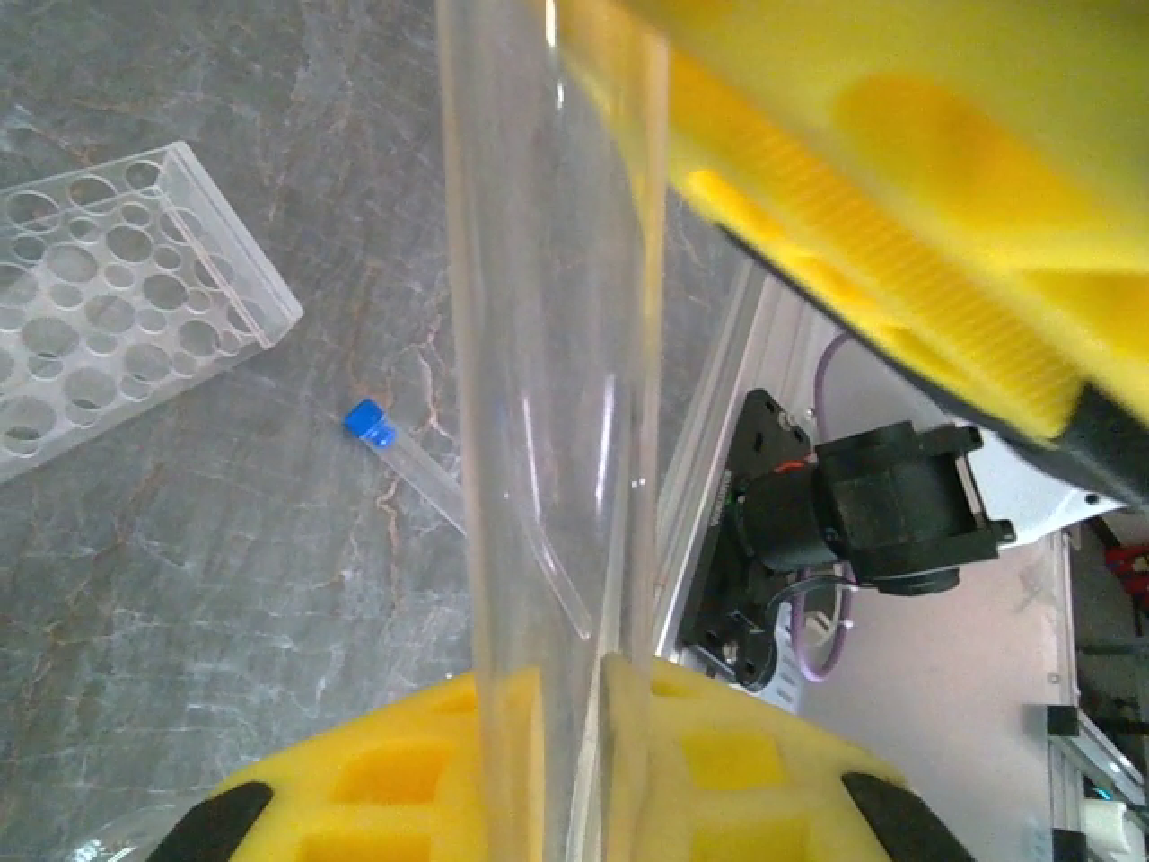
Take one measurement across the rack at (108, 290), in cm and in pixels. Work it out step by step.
Physical size ≈ 8.0 cm
Opposite edges: (41, 180), (155, 404)
Apparent size = √((155 − 41)² + (404 − 180)²) = 251 px
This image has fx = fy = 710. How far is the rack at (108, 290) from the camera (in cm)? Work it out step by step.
Depth = focal length × physical size / apparent size = 710 × 8.0 / 251 = 22.6 cm
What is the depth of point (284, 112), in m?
0.326
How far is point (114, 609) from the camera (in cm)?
23.6
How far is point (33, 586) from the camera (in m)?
0.224
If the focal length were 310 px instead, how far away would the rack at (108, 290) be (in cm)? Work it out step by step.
Depth = focal length × physical size / apparent size = 310 × 8.0 / 251 = 9.9 cm
